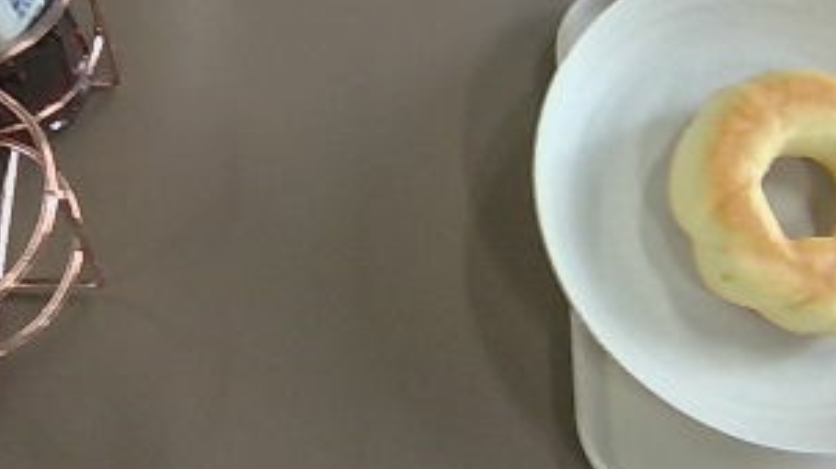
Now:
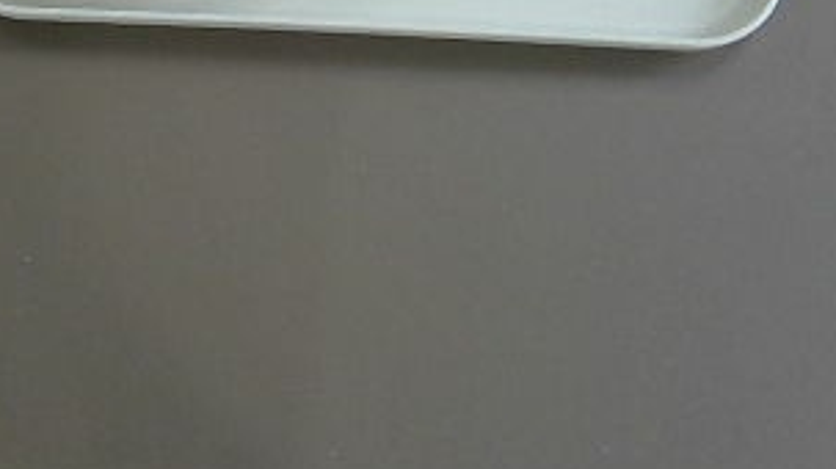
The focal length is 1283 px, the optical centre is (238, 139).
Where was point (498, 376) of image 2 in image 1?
out of view
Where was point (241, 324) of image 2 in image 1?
out of view
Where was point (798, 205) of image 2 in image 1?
out of view
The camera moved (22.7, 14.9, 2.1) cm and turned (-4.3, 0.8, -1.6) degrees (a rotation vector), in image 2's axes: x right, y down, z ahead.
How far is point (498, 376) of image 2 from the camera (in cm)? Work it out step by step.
In image 1: out of view, so can't triangulate
Depth ≈ 43.2 cm
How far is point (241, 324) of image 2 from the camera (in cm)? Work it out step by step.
In image 1: out of view, so can't triangulate
Depth ≈ 43.7 cm
